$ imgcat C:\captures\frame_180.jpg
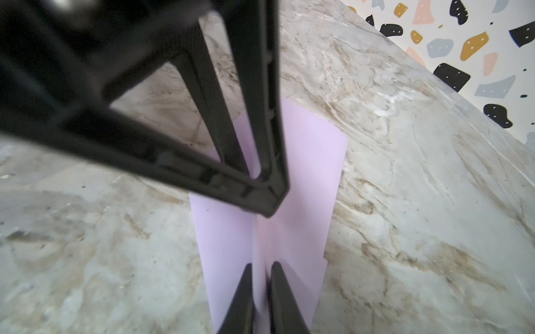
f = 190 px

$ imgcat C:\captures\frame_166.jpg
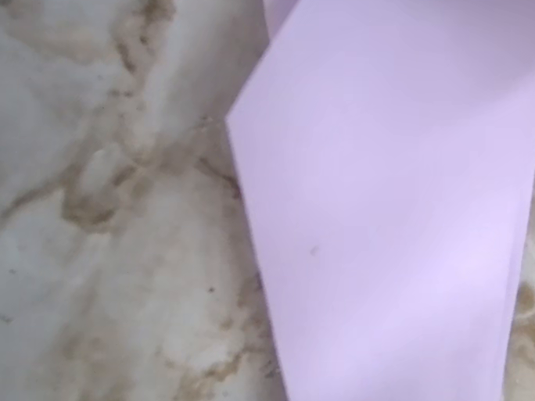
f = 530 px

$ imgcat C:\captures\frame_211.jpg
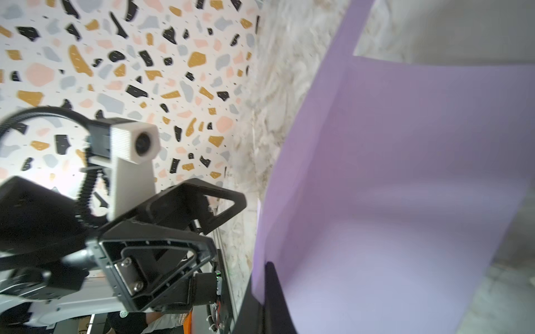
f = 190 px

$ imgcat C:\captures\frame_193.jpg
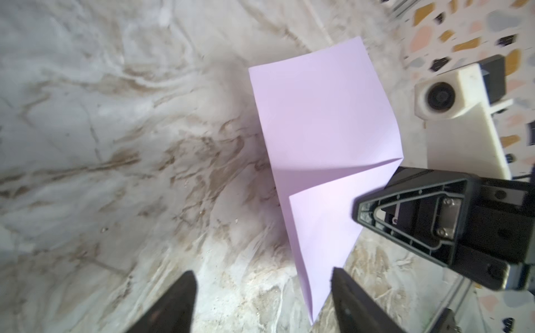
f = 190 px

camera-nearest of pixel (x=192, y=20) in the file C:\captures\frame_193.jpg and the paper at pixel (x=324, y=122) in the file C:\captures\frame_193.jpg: the paper at pixel (x=324, y=122) in the file C:\captures\frame_193.jpg
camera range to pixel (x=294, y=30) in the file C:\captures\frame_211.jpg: 333 mm
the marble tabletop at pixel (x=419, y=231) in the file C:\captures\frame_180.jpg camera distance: 152 mm
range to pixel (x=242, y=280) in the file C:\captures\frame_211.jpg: 360 mm
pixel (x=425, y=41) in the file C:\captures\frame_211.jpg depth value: 133 mm
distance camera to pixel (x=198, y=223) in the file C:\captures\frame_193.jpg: 170 mm
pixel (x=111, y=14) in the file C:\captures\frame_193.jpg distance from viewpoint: 161 mm
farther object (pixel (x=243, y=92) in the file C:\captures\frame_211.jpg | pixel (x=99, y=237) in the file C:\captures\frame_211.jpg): pixel (x=243, y=92) in the file C:\captures\frame_211.jpg
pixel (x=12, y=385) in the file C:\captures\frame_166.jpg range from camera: 99 mm
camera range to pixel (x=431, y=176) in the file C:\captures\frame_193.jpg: 145 mm
